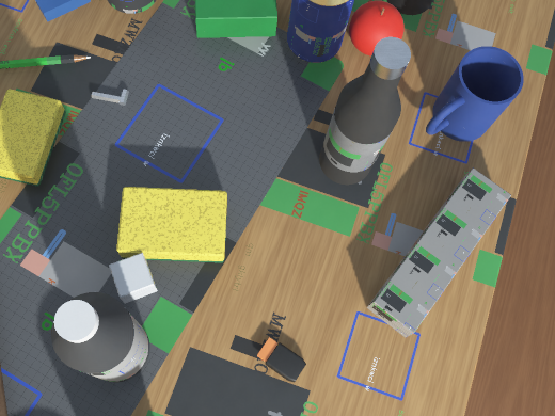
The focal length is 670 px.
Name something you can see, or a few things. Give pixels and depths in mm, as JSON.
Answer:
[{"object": "pencil", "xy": [20, 63], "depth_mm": 762}, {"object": "sponge", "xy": [173, 224], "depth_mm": 692}, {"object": "block", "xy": [236, 10], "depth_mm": 766}, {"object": "hex key", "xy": [112, 97], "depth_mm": 759}]

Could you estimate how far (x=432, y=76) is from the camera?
31.65 inches

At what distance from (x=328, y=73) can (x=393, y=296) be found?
0.916ft

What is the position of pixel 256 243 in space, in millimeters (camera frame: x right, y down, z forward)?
(-23, 39, 726)

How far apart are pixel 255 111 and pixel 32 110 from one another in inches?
9.67

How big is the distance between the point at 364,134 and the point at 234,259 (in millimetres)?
200

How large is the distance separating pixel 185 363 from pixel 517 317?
3.578 feet

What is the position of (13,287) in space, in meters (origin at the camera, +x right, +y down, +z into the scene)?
(-0.274, 0.082, 0.693)

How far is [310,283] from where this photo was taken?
2.351 feet

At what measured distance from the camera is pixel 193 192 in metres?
0.704

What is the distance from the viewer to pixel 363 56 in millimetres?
806

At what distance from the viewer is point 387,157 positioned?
767 mm

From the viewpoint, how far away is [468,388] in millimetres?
694

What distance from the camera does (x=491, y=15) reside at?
2.742 ft

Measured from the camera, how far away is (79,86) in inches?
30.25
